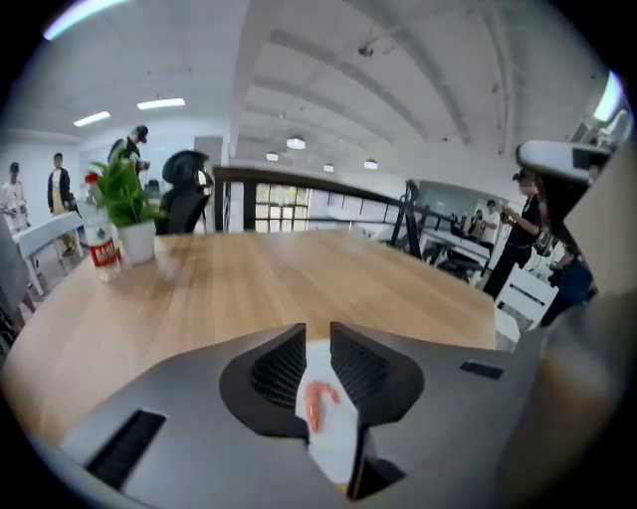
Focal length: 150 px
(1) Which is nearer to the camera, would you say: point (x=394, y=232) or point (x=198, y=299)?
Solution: Point (x=198, y=299).
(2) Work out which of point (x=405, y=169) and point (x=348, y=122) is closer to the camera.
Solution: Point (x=348, y=122).
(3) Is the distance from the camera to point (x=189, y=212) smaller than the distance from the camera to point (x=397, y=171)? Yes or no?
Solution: Yes.
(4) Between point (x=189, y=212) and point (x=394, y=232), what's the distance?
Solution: 1.7 m.
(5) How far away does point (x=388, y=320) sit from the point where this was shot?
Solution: 0.3 m.
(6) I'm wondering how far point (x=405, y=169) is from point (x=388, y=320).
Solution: 7.2 m.
